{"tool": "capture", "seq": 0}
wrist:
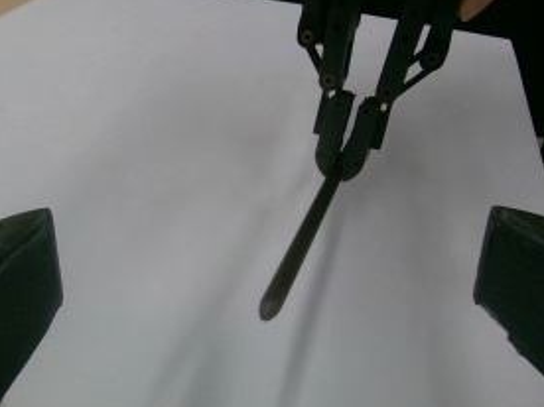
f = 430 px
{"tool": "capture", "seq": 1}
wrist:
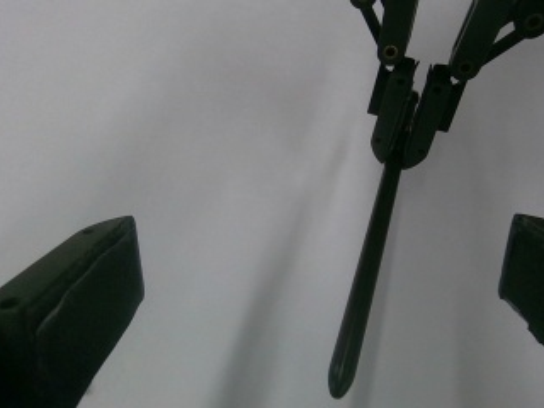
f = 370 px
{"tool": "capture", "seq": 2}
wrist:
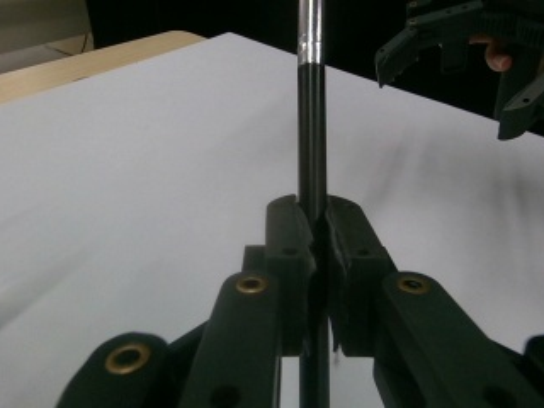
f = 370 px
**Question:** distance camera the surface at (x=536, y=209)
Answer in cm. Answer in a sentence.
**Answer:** The surface at (x=536, y=209) appears at a camera distance of 33.8 cm.

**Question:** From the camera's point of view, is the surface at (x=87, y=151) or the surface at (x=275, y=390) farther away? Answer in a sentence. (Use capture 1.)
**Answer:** Given the surface at (x=275, y=390) and the surface at (x=87, y=151), the farther one from the lens is the surface at (x=87, y=151).

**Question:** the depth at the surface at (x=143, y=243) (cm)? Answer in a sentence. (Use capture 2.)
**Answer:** The camera sees the surface at (x=143, y=243) at a depth of 23.7 cm.

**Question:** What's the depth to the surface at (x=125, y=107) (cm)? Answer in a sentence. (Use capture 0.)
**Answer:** The depth at the surface at (x=125, y=107) is 31.5 cm.

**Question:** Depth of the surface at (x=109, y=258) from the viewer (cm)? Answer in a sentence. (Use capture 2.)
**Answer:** Relative to the camera, the surface at (x=109, y=258) sits at a depth of 22.5 cm.

